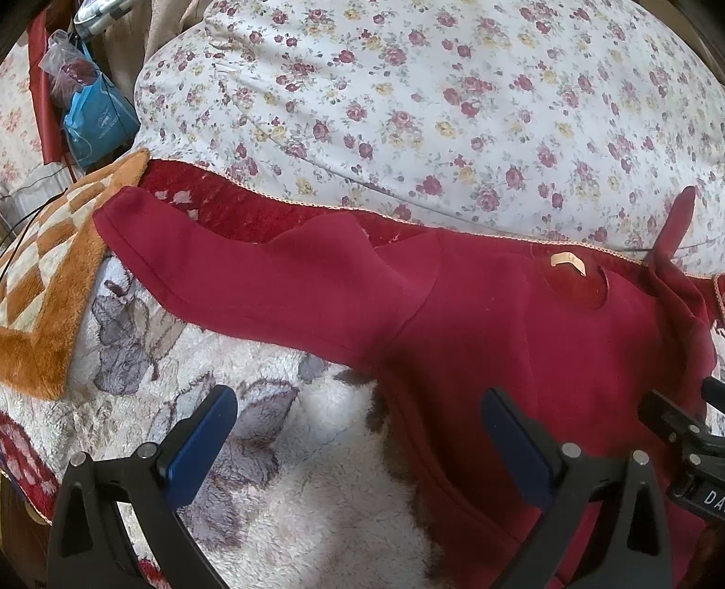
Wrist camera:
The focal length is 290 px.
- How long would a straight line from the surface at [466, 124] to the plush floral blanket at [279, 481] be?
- ~412 mm
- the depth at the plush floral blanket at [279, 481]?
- ~138 mm
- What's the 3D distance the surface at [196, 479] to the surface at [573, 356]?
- ~248 mm
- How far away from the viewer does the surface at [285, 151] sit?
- ~366 mm
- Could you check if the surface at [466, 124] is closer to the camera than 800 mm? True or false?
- true
